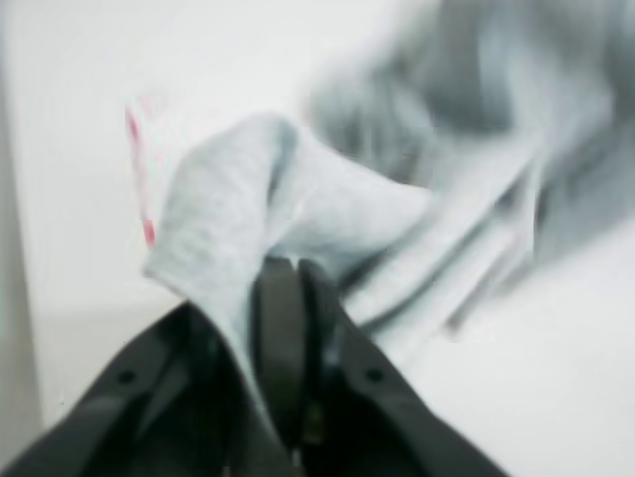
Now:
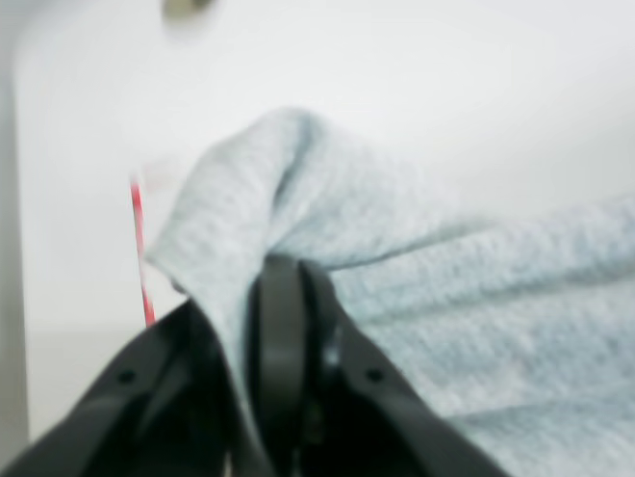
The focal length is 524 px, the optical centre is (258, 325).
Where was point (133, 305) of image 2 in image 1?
[137, 257]
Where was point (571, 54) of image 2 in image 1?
out of view
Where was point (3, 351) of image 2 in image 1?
[15, 322]
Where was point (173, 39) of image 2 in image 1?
out of view
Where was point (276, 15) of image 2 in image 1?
out of view
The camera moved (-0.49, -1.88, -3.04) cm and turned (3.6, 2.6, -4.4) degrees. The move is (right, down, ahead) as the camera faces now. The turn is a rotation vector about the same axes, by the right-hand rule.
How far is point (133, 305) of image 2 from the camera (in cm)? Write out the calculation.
Match in image 1: (137, 257)
Lens distortion: small
Without the rotation = (137, 257) rotated by (-3.6, -2.6, 4.4) degrees = (117, 280)
Shift in y = 280 − 305 = -25 px
Pixels from centre = 280 − 325 = -45 px
Depth = (focal length × move down − pixels from centre × move ahead) / shift = (524 × (-1.88) − (-45) × (-3.04)) / (-25) = (-985.12 − 136.8) / (-25) = -1121.92 / (-25) = 44.9 cm
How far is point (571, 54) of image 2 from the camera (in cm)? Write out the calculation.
Match in image 1: out of view, so can't triangulate
Depth ≈ 31.6 cm
